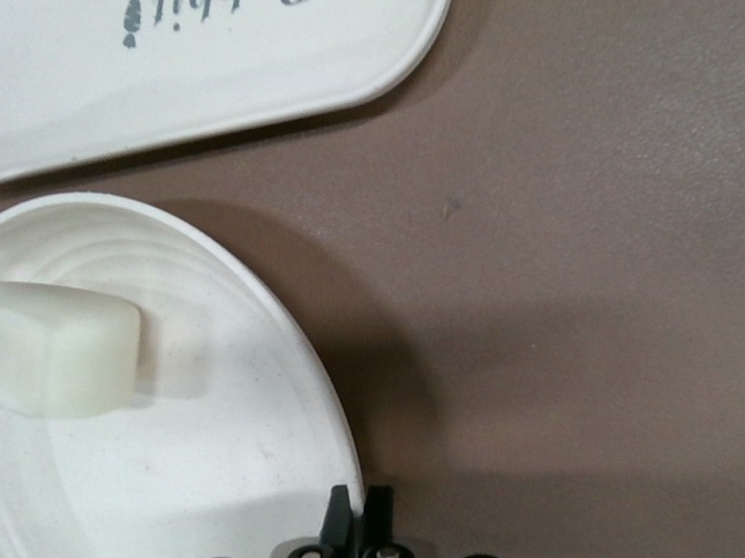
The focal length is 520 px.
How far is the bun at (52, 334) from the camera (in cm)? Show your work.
Physical span ≈ 4.3 cm
Edge pixels: (52, 285), (52, 418)
Span in pixels = 418 − 285 = 133 px
Depth = focal length × physical span / span in pixels = 520 × 4.3 / 133 = 16.8 cm
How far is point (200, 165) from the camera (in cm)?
17.5
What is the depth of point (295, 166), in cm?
16.3
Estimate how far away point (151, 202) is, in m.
0.183
